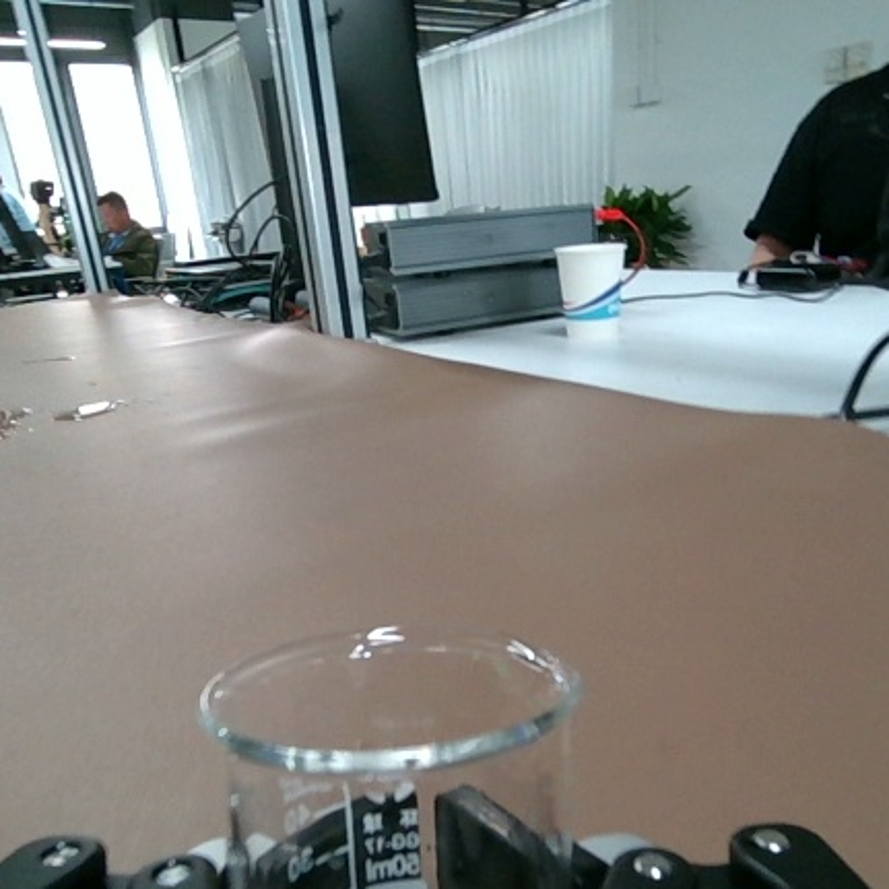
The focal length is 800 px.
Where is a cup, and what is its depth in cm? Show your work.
Location: (401, 844)
Endpoints: (232, 808), (566, 808)
Size in pixels = 566 - 232 = 334 px
Real size ~ 4.2 cm
Depth = focal length * real size / size in pixels = 800 * 4.2 / 334 = 10.1 cm
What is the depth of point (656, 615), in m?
0.25
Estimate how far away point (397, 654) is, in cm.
14.8
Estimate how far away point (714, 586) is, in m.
0.27
